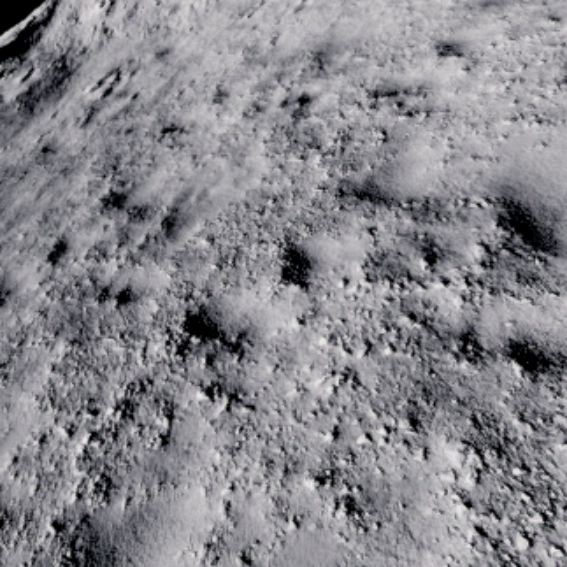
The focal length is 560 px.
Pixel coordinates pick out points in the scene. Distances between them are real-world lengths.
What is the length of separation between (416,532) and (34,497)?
2929mm

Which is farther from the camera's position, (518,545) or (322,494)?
(322,494)

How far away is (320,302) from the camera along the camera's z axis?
4701 mm

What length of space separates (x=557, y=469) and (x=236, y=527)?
184 cm

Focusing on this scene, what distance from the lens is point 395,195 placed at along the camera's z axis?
18.1 ft

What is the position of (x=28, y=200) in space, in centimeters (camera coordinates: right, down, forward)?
(-459, -145, 1011)

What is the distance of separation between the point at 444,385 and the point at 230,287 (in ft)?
8.04

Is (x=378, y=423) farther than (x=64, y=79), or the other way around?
(x=64, y=79)

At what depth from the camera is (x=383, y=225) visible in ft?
17.1

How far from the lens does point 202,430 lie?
13.3 ft

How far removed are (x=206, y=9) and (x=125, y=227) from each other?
1051cm

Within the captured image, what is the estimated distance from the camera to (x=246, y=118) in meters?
8.80

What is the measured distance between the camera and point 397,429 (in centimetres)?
346

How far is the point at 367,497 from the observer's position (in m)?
3.16

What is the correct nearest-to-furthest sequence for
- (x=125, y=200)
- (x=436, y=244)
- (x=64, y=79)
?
(x=436, y=244) < (x=125, y=200) < (x=64, y=79)

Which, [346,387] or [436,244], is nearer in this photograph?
[346,387]

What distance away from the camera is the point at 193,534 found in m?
3.38

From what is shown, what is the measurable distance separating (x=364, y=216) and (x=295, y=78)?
4577 millimetres

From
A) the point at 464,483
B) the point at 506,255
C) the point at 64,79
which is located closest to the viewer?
the point at 464,483

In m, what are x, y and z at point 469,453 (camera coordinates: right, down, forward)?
(1.05, 0.98, 3.15)

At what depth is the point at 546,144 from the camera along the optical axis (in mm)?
5153

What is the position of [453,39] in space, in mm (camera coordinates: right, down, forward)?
(2205, -3143, 7699)

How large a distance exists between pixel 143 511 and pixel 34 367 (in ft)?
8.53
